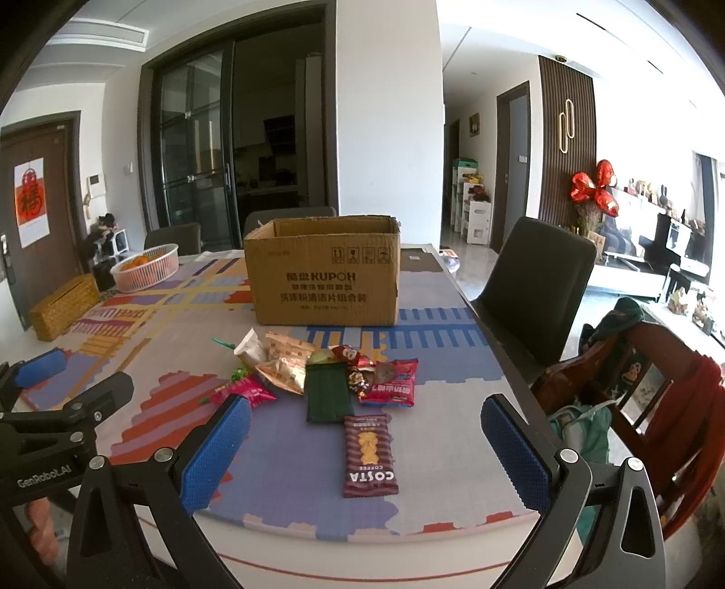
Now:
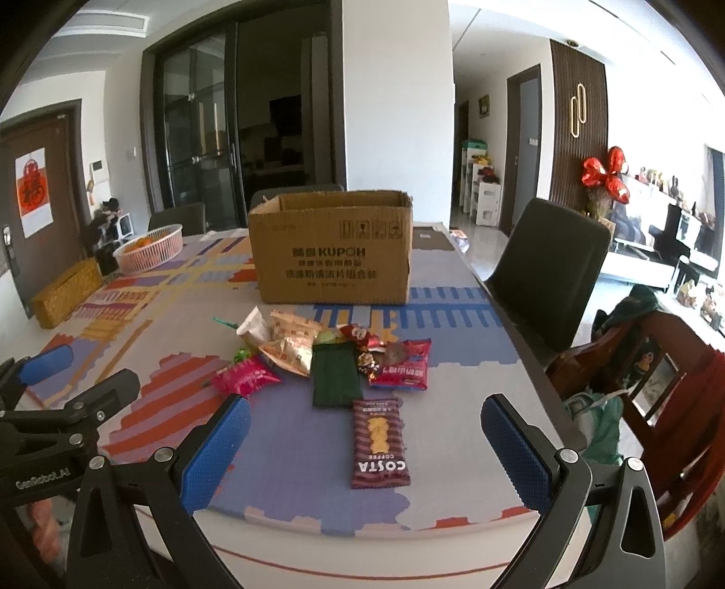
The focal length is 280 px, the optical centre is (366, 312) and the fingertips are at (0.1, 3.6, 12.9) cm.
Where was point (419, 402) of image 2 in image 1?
[406, 417]
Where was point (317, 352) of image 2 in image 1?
[311, 372]
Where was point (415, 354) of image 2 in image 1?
[402, 373]
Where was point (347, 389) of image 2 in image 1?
[339, 406]
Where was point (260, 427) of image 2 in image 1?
[257, 441]
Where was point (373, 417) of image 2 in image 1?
[363, 432]
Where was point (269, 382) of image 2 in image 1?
[265, 399]
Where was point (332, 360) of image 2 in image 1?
[325, 379]
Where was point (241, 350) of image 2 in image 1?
[238, 370]
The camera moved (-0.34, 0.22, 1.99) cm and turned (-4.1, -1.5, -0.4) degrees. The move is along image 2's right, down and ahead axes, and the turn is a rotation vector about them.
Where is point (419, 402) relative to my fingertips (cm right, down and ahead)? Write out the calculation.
Same point in image 1: (406, 417)
Lens distortion: small
With the camera's turn undone = (406, 417) rotated by (4.1, 1.5, 0.4) degrees = (412, 395)
Shift in x = 412 - 419 = -7 px, too small to triangulate
Estimated depth: about 27.1 cm
Right of the camera: about 5.3 cm
Down from the camera: about 9.2 cm
From the fingertips = (right, down, depth) - fingertips = (5.3, 9.2, 27.1) - (0.1, 3.6, 12.9) = (5.2, 5.6, 14.2) cm
Between the fingers? no
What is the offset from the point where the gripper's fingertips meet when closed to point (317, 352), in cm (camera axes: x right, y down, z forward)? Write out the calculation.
Same point in image 1: (311, 372)
Lens distortion: small
With the camera's turn undone = (311, 372) rotated by (4.1, 1.5, 0.4) degrees = (319, 351)
Shift in x = 319 - 317 = 2 px, too small to triangulate
Estimated depth: about 32.0 cm
Right of the camera: about -5.7 cm
Down from the camera: about 4.7 cm
From the fingertips = (right, down, depth) - fingertips = (-5.7, 4.7, 32.0) - (0.1, 3.6, 12.9) = (-5.8, 1.1, 19.1) cm
Between the fingers? no
